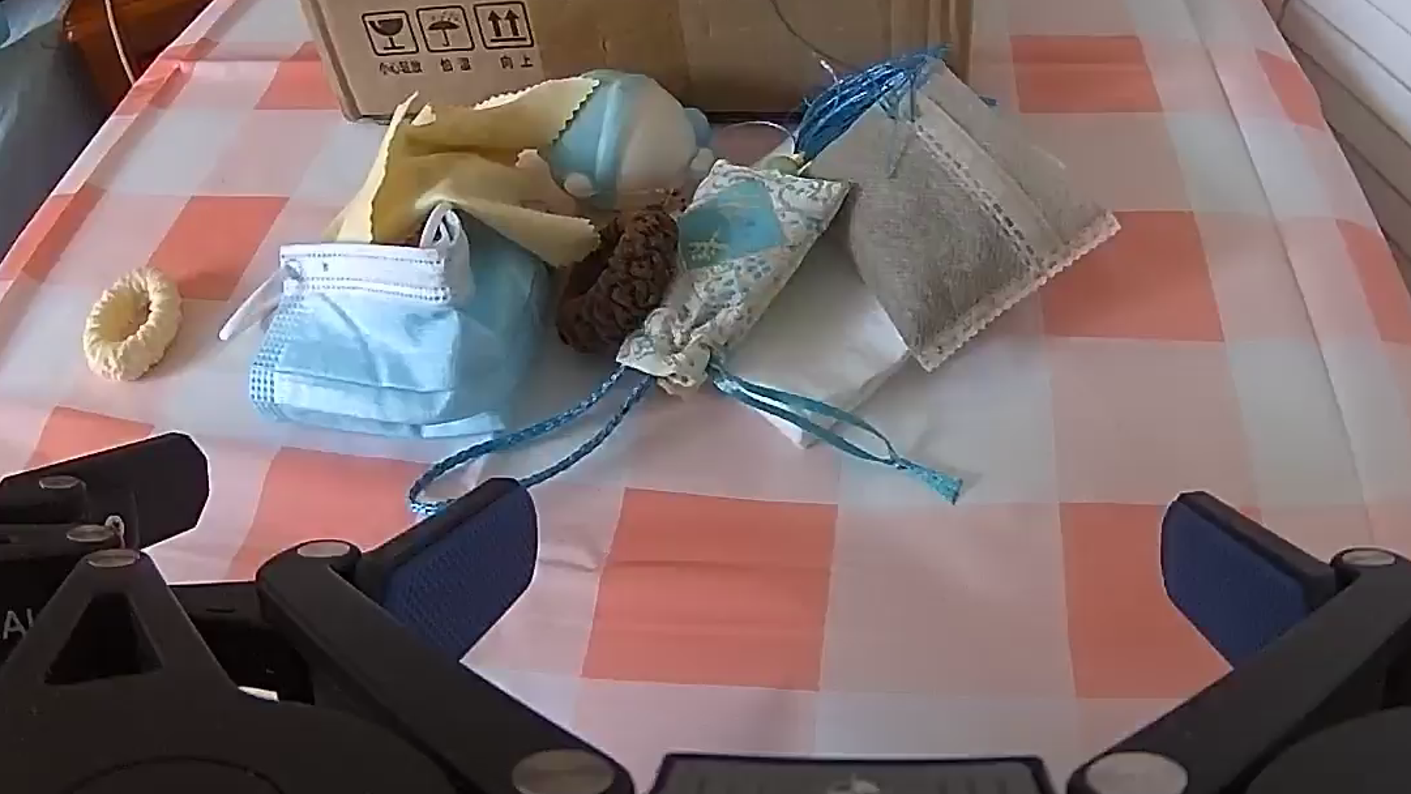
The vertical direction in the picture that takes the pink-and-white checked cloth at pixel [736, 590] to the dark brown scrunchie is up.
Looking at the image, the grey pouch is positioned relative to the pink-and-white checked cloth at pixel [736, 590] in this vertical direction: up.
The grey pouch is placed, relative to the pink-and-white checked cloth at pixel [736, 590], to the right in this shot.
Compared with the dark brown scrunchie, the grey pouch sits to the right in the photo.
